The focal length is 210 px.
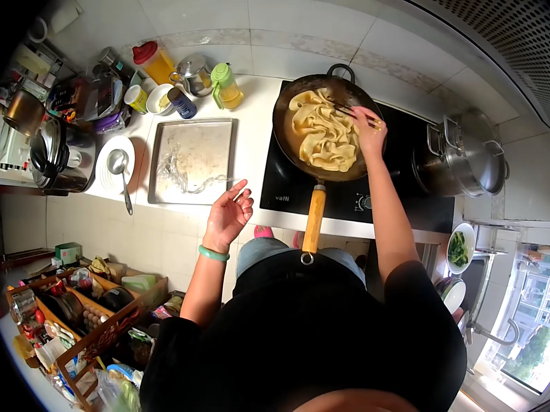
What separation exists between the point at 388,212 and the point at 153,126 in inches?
30.93

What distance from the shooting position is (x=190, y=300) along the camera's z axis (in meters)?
0.373

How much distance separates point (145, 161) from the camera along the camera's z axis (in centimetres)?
64.6

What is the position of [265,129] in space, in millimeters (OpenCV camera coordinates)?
(-34, -240, 637)

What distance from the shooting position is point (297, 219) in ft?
2.090

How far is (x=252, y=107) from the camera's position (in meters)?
0.650

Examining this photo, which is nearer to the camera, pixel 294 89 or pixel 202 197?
pixel 294 89

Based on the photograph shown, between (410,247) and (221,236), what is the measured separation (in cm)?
37.2

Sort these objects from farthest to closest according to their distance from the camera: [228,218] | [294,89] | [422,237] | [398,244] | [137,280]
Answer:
1. [137,280]
2. [422,237]
3. [294,89]
4. [228,218]
5. [398,244]

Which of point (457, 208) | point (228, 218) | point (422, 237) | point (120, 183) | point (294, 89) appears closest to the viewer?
point (228, 218)

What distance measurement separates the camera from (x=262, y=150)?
637mm

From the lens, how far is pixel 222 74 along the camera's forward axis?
477 millimetres

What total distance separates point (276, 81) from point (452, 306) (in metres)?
1.152

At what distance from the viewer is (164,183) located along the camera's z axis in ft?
2.107

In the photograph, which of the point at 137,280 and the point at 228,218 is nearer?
the point at 228,218

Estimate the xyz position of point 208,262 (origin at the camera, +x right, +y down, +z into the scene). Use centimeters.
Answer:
(-13.2, 11.0, 38.9)

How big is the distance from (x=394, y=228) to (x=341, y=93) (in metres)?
0.429

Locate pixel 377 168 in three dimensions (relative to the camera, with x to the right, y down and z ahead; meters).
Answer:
(0.221, -0.082, 0.414)

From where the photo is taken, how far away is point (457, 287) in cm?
57.5

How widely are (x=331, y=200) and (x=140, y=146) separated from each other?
75.9 centimetres

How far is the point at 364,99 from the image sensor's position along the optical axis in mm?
527

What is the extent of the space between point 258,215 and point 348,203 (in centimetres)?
32.0

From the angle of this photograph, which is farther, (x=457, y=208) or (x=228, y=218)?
(x=457, y=208)
